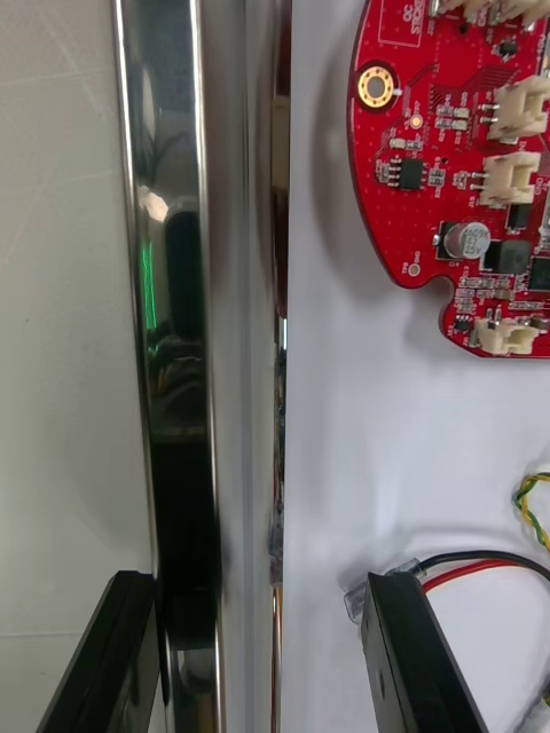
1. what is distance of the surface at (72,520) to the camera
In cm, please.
I'd say 11.3 centimetres.
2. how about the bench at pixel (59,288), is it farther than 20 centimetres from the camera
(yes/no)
no
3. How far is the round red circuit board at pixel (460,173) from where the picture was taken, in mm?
It's 79 millimetres away.
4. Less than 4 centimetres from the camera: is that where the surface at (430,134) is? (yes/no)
no
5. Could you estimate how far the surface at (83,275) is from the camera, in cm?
The surface at (83,275) sits about 9.6 centimetres away.
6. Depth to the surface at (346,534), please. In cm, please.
It's about 11.2 centimetres away.
